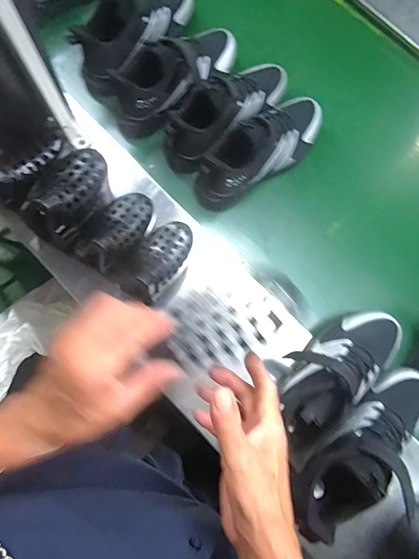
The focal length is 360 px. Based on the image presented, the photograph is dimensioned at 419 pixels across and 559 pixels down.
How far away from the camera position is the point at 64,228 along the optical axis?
0.50m

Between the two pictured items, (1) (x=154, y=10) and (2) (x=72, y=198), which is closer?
(2) (x=72, y=198)

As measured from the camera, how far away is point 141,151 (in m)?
0.69

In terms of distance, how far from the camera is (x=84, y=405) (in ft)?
0.94

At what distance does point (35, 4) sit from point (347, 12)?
60.6 cm

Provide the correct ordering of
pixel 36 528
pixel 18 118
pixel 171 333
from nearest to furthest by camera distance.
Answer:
pixel 36 528
pixel 171 333
pixel 18 118

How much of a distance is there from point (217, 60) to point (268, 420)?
62.2cm

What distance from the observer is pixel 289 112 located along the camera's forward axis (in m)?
0.64

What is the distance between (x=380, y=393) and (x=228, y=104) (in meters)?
0.51

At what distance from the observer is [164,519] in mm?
327

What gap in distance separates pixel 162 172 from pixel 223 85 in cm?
19.0

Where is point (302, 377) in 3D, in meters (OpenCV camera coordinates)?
(0.134, 0.142, 0.527)

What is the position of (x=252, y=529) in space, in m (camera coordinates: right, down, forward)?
(0.032, 0.187, 0.273)

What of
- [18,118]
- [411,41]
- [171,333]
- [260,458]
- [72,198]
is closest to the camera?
[260,458]

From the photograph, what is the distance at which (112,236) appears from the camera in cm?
50.7

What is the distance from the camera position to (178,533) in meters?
0.32

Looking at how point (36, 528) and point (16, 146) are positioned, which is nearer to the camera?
point (36, 528)

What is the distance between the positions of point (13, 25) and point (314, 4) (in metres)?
0.60

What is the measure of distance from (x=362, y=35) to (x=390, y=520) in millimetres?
856

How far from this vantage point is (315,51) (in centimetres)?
72.8

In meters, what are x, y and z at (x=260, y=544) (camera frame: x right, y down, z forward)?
(0.038, 0.197, 0.271)

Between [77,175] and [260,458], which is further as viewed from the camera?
[77,175]

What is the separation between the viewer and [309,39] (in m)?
0.74
